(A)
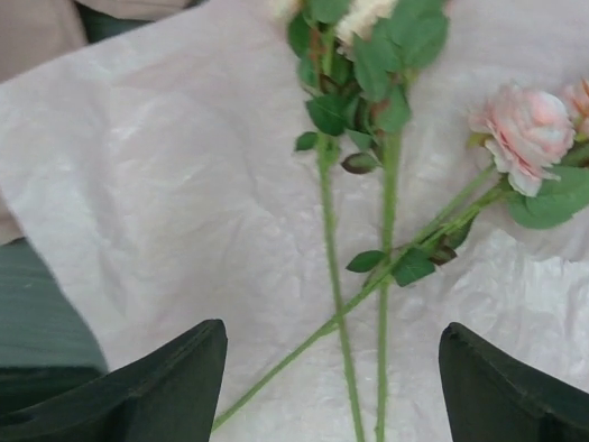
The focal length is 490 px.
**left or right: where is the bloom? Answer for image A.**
right

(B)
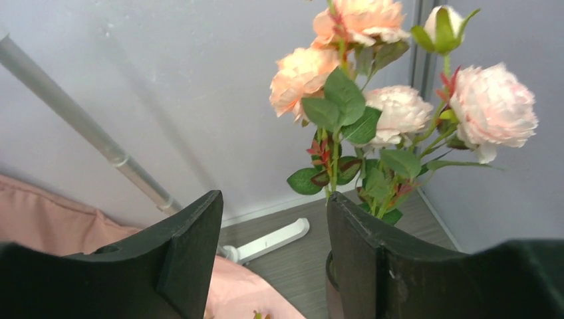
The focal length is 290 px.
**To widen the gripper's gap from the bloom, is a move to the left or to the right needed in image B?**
left

